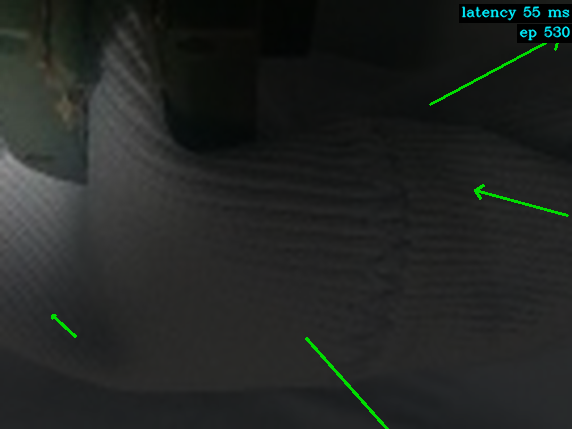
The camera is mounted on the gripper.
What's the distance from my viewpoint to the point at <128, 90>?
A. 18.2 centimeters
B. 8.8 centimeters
B. 8.8 centimeters
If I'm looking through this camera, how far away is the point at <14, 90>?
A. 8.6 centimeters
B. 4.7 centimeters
A. 8.6 centimeters
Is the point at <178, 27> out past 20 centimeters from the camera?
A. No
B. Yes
A. No
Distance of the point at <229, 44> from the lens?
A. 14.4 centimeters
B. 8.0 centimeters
B. 8.0 centimeters
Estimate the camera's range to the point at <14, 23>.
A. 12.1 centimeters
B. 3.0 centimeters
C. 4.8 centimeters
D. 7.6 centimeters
D. 7.6 centimeters
